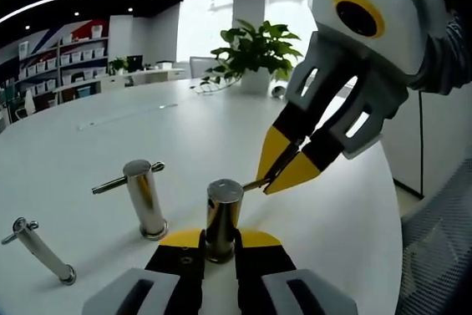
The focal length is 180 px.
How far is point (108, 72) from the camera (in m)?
3.666
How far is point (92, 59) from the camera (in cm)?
318.8
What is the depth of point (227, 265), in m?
0.111
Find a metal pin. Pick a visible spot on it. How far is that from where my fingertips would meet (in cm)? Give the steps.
Where the fingertips would meet: at (220, 234), depth ≈ 11.6 cm
Metal pin: at (225, 193), depth ≈ 9.0 cm
Forward = object depth − fingertip depth = 9.0 − 11.6 = -2.6 cm
Right of the fingertips ≈ 0.2 cm
Down from the fingertips ≈ -3.7 cm
Total distance = √(forward² + right² + down²) = √((-2.6)² + 0.2² + (-3.7)²) = 4.5 cm
